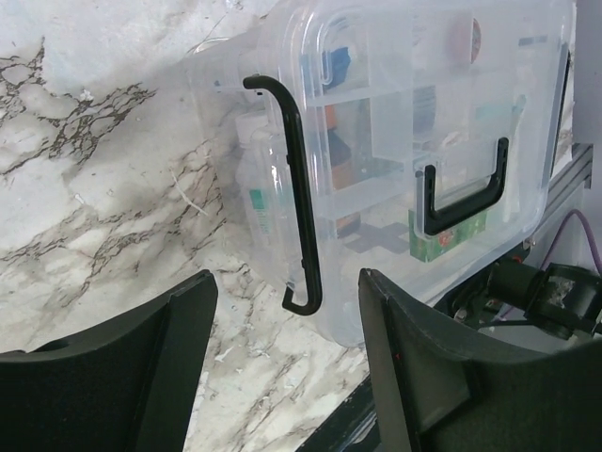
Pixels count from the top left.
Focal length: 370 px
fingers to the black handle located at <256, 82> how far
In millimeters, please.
Something like 76 millimeters.

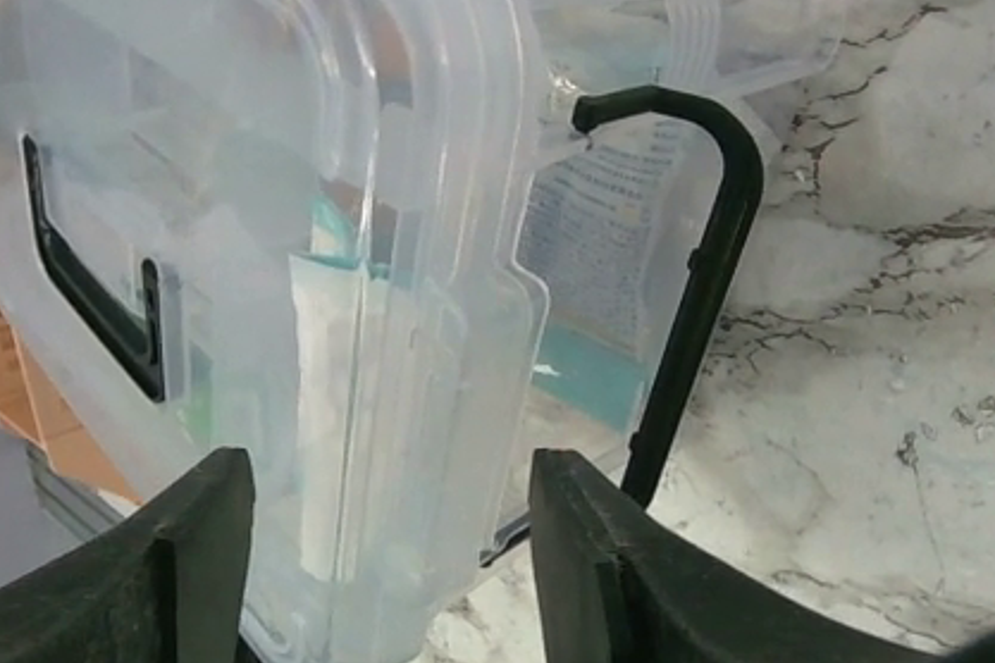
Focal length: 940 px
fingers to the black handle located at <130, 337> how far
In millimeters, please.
Something like 113 millimeters.

